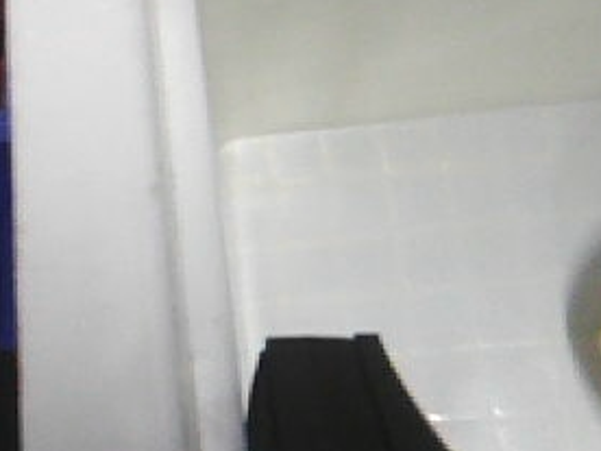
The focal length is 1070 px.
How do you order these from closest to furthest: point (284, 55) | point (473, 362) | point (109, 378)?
point (109, 378) < point (284, 55) < point (473, 362)

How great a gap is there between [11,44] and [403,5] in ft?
0.579

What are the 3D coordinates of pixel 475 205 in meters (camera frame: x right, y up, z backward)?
(0.053, 0.006, -0.344)

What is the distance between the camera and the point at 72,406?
0.095 meters

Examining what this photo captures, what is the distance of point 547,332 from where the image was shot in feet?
1.106

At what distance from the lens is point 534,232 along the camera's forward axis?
34.4 centimetres

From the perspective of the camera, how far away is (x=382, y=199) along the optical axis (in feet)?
1.127

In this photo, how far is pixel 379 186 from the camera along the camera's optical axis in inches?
13.59

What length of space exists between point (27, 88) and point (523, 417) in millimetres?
250

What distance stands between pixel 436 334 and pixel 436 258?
0.023 metres

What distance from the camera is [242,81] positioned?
0.309m

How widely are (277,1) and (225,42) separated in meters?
0.025

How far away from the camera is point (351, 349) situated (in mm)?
111

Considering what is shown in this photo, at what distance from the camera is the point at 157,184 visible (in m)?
0.106

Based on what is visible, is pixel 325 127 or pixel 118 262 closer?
pixel 118 262

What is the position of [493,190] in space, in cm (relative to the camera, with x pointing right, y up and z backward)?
(5.9, 1.1, -34.7)

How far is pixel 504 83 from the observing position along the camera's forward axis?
330mm

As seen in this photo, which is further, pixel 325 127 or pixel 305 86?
pixel 325 127

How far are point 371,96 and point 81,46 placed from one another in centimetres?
22.3

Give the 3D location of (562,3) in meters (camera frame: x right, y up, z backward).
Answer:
(0.066, 0.057, -0.286)

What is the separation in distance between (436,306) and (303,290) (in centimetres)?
3.9

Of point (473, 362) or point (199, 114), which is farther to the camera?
point (473, 362)

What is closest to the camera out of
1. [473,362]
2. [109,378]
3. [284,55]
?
[109,378]
